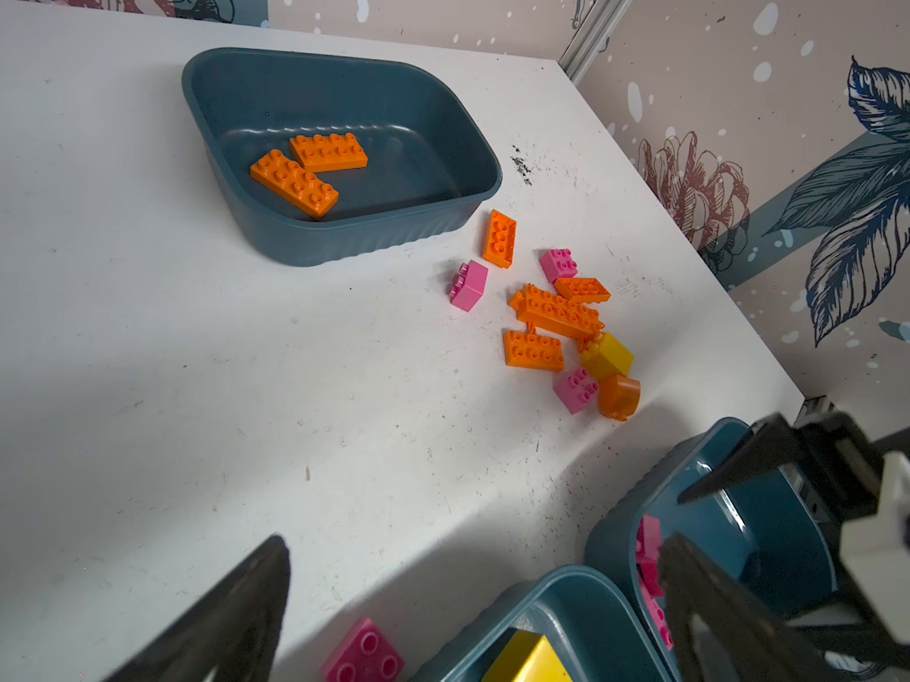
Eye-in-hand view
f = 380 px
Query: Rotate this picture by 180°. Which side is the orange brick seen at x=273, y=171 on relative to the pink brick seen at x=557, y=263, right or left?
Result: right
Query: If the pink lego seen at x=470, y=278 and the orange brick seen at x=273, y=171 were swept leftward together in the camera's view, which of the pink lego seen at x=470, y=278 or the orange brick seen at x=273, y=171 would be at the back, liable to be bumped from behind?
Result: the pink lego
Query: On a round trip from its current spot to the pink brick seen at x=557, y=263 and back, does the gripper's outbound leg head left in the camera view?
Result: no
